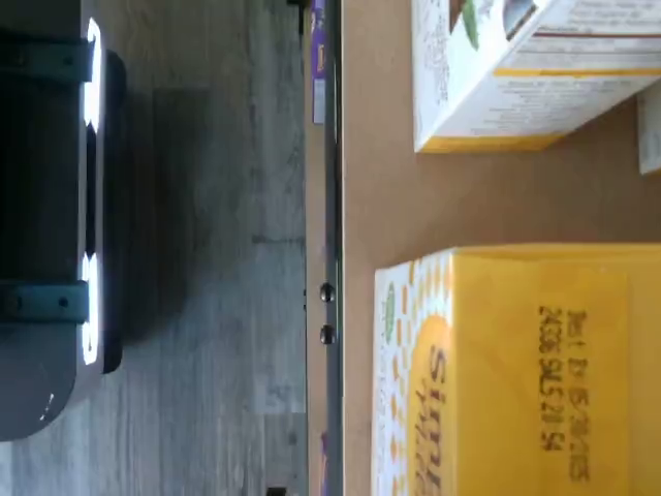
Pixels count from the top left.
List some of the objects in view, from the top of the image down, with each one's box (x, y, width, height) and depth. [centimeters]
- white and yellow box: [412, 0, 249, 152]; 16.3 cm
- purple box: [311, 0, 15, 124]; 72.5 cm
- black robot base: [0, 20, 126, 421]; 63.6 cm
- yellow cardboard box: [372, 245, 289, 251]; 11.7 cm

